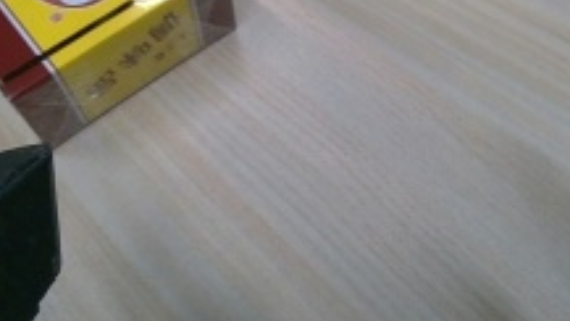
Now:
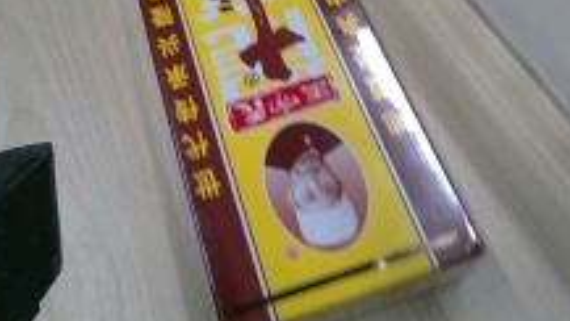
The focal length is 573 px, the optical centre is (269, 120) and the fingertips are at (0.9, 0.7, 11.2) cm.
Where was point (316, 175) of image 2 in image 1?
out of view
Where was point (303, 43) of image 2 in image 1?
out of view
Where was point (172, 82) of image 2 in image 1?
out of view
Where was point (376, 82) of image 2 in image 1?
out of view
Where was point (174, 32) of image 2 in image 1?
out of view
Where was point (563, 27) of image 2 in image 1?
out of view
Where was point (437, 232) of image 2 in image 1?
out of view
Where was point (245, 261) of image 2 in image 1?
[13, 37]
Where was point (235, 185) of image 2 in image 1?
out of view
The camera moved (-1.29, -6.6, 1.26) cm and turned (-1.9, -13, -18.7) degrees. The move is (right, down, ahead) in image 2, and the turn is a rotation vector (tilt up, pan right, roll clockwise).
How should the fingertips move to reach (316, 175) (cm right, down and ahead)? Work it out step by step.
Same point in image 1: out of view, so can't triangulate
Estimated depth ~ 13.2 cm
Right of the camera = (x - centre x) * depth / focal length = (316 - 269) * 13.2 / 573 = 1.1 cm
Down from the camera = (y - centre y) * depth / focal length = (175 - 120) * 13.2 / 573 = 1.3 cm
Offset = (right, down, depth) - fingertips = (1.1, 1.3, 13.2) - (0.9, 0.7, 11.2) = (0.2, 0.6, 2.0) cm
If I closed now, would that point be between the fingertips? no
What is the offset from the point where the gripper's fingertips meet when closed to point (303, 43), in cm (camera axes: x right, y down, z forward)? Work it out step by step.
Same point in image 1: out of view, so can't triangulate
Estimated depth ~ 15.1 cm
Right of the camera = (x - centre x) * depth / focal length = (303 - 269) * 15.1 / 573 = 0.9 cm
Down from the camera = (y - centre y) * depth / focal length = (43 - 120) * 15.1 / 573 = -2.0 cm
Offset = (right, down, depth) - fingertips = (0.9, -2.0, 15.1) - (0.9, 0.7, 11.2) = (0.0, -2.7, 3.9) cm
If I closed now, would that point be between the fingertips? no
